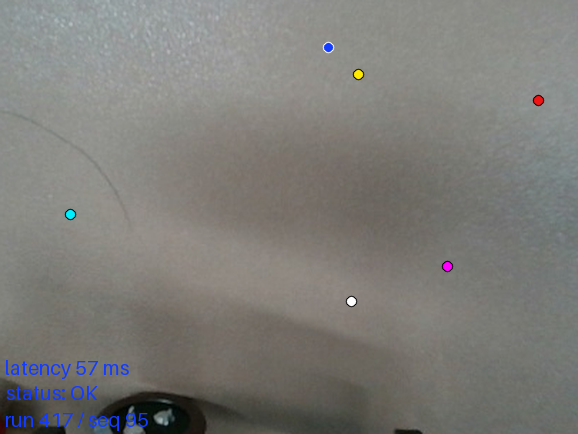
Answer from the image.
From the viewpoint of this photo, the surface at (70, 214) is 14.8 cm away.
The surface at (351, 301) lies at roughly 15.1 cm from the camera.
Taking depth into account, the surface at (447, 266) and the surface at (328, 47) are 6.4 cm apart.
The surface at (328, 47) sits 13.7 cm from the camera.
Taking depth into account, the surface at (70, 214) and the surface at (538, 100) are 12.3 cm apart.
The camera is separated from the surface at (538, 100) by 13.9 cm.
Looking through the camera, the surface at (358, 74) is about 13.8 cm away.
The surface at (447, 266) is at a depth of 14.8 cm.
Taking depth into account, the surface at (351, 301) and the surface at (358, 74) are 5.9 cm apart.
